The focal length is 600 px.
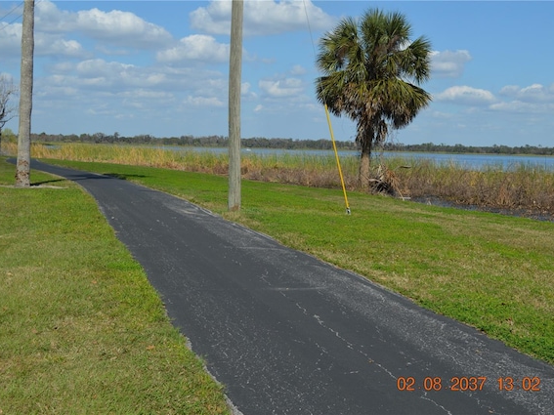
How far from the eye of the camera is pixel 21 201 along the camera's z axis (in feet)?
51.0

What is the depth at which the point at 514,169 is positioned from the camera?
27.0 m

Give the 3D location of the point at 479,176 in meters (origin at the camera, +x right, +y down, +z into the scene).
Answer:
(9.47, -1.46, 27.87)

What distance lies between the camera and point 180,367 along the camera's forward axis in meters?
5.01

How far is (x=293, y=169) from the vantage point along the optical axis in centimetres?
3421

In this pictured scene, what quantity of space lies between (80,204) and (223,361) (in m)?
10.9

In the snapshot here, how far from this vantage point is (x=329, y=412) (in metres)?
4.36

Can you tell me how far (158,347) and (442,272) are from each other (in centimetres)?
503

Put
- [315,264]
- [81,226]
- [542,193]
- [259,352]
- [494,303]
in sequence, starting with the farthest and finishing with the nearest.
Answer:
[542,193] > [81,226] > [315,264] > [494,303] > [259,352]

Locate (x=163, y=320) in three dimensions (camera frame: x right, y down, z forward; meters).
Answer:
(-1.18, 1.18, 6.27)

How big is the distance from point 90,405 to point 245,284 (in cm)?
386

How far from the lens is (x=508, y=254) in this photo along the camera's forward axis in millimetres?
10896

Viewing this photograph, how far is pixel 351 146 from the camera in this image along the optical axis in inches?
1188

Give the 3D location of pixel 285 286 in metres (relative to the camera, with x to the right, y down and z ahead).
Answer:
(0.12, 1.05, 7.96)

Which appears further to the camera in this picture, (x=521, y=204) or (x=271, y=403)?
(x=521, y=204)

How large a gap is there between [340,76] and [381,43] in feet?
7.44

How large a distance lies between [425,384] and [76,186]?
17388 mm

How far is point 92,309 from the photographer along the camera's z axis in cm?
651

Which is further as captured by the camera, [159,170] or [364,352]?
[159,170]

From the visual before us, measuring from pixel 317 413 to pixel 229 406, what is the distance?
0.65 m

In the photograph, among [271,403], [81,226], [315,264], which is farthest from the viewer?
[81,226]

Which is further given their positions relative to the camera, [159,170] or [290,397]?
[159,170]

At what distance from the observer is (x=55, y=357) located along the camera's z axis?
5.07 meters
